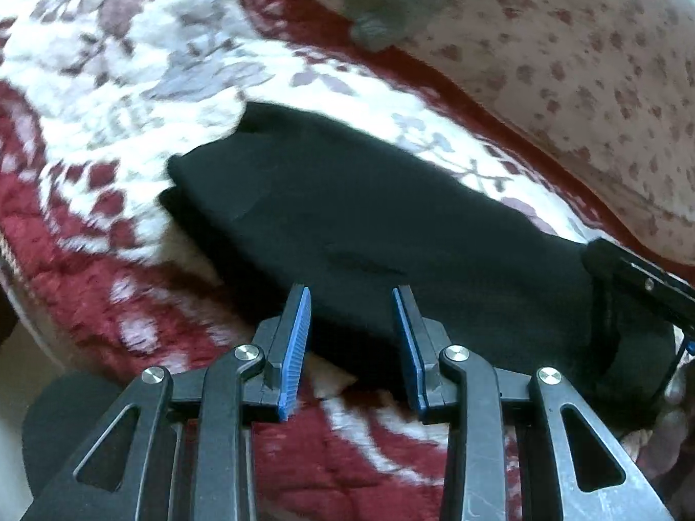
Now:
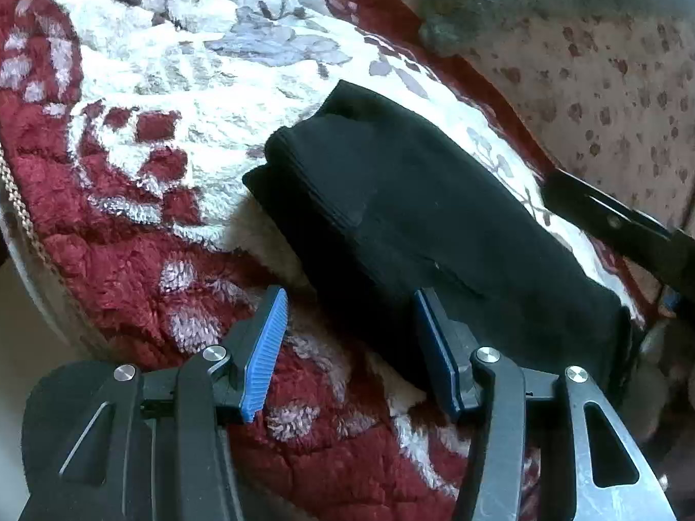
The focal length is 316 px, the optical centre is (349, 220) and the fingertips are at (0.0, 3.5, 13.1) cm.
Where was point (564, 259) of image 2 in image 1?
[519, 225]
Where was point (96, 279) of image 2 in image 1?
[69, 302]
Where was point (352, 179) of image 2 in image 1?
[240, 185]
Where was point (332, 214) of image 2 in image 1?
[219, 219]
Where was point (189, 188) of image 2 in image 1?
[128, 219]
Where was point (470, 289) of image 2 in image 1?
[397, 272]
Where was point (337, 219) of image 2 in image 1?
[225, 222]
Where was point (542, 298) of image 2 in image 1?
[489, 271]
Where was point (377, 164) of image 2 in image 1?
[271, 168]
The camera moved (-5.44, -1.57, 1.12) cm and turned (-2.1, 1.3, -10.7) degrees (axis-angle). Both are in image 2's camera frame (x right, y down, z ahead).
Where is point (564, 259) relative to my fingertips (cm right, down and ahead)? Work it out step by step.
Same point in image 1: (519, 225)
Lens distortion: too large to triangulate
Depth by eye ≈ 19.3 cm
Right of the camera ≈ 16.0 cm
Down from the camera ≈ 2.9 cm
From the fingertips = (right, down, depth) - fingertips = (16.0, 2.9, 19.3) - (0.0, 3.5, 13.1) = (16.0, -0.6, 6.2) cm
Between the fingers? no
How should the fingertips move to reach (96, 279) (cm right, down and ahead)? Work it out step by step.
Same point in image 1: (69, 302)
Lens distortion: too large to triangulate
Depth by eye ≈ 11.2 cm
Right of the camera ≈ -12.0 cm
Down from the camera ≈ 2.8 cm
From the fingertips = (right, down, depth) - fingertips = (-12.0, 2.8, 11.2) - (0.0, 3.5, 13.1) = (-12.0, -0.7, -1.9) cm
Between the fingers? no
